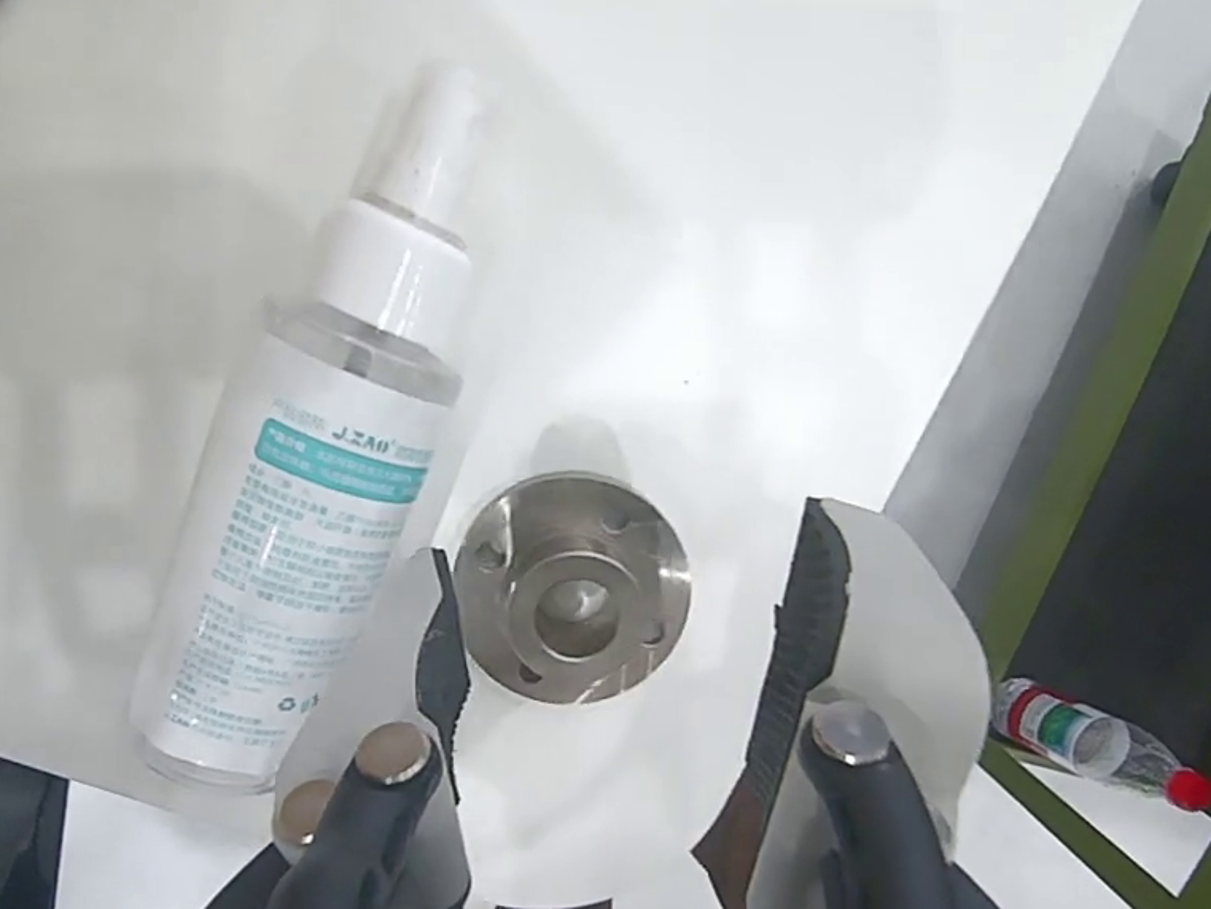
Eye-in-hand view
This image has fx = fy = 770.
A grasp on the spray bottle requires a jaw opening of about 0.04 m.
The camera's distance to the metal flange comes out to 0.17 m.
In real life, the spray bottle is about 0.15 m long.
